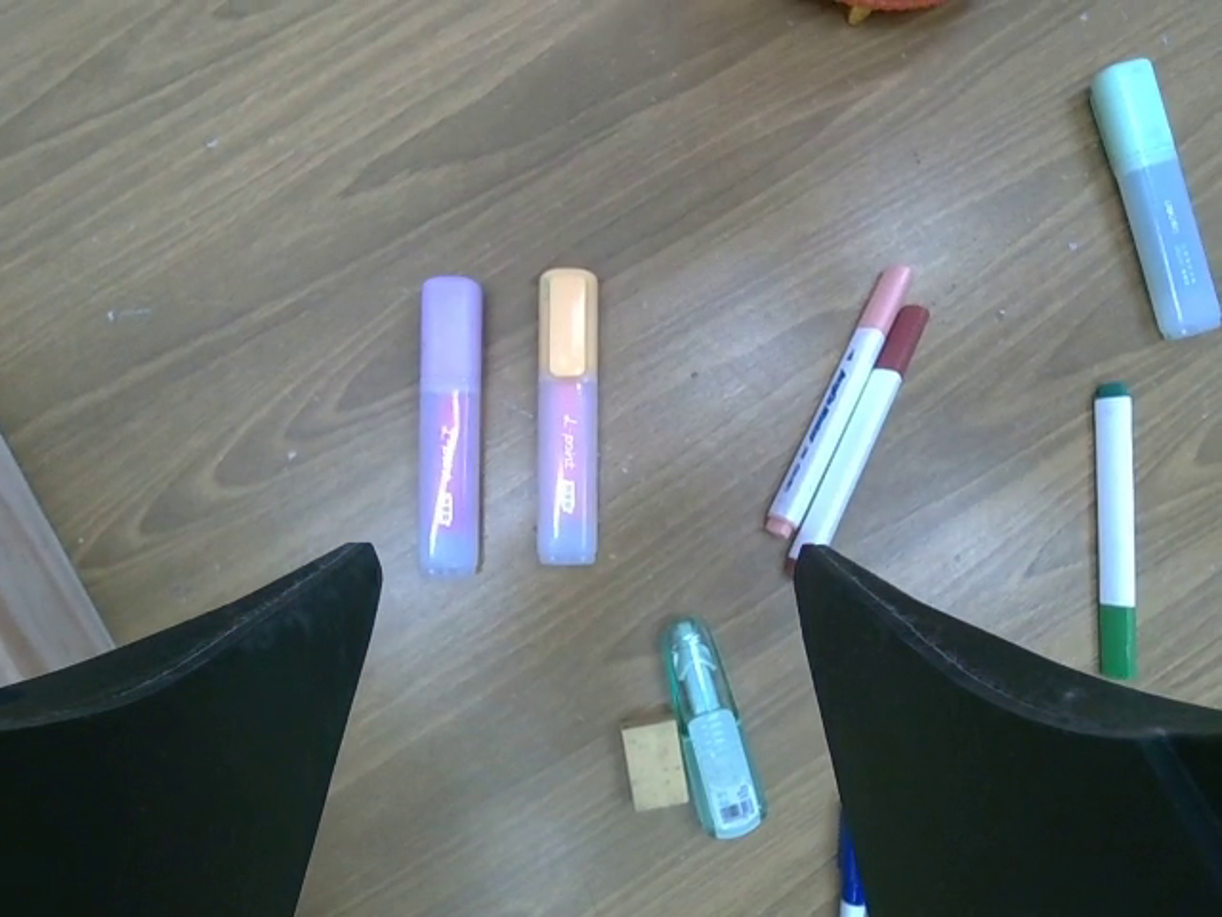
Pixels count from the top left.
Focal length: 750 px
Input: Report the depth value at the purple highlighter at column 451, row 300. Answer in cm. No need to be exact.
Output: 29 cm
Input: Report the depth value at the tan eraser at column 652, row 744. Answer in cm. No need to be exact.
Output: 29 cm
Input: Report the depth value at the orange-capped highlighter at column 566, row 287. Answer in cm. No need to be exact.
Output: 29 cm
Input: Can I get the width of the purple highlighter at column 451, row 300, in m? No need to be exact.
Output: 0.02 m
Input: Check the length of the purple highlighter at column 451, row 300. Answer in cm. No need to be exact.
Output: 12 cm
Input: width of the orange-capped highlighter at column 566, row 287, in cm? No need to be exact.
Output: 2 cm
